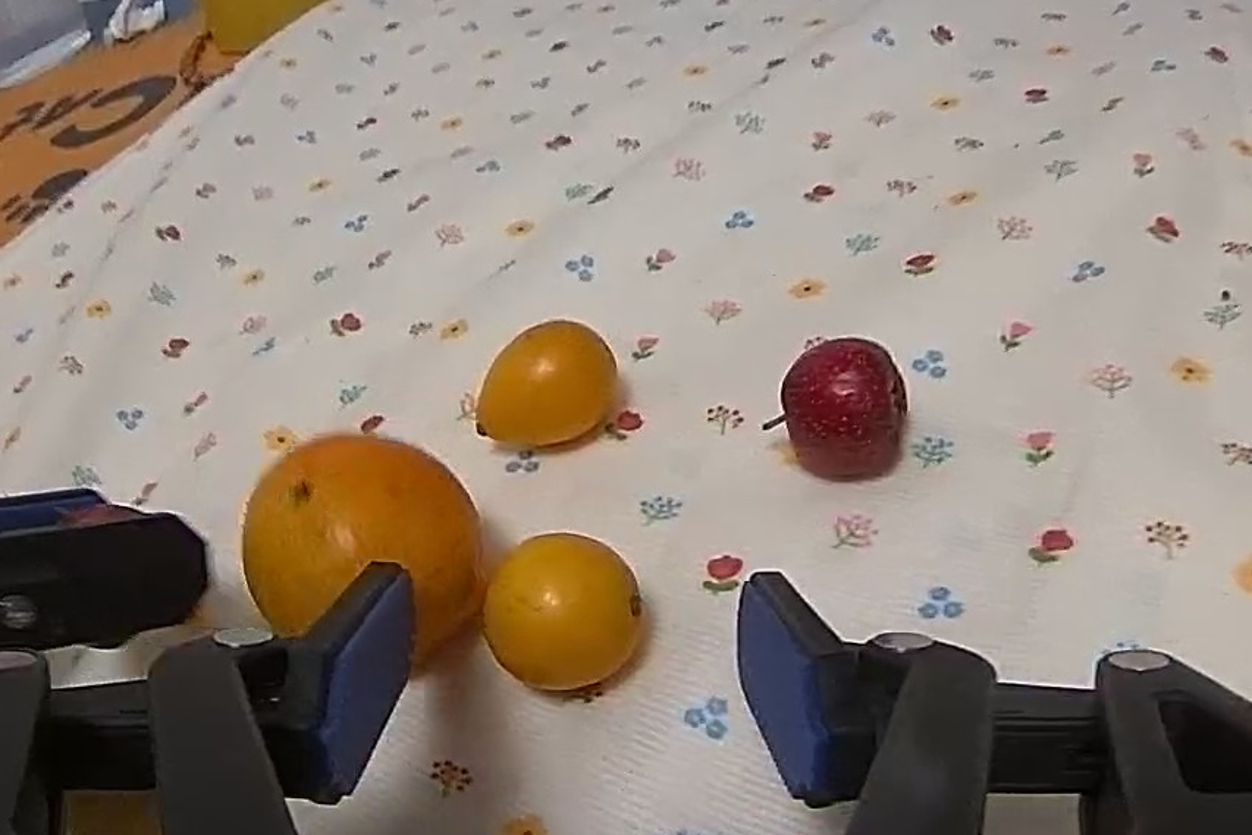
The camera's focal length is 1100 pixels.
If the photo is flipped horizontally, on which side of the small orange at [341, 502] would the oval yellow fruit at [545, 389] appear: right or left?
Answer: Left.
If the oval yellow fruit at [545, 389] started tipping sideways toward the small orange at [341, 502], which side of the oval yellow fruit at [545, 389], right or left as the camera sees it, would need a brace?
Answer: Left.
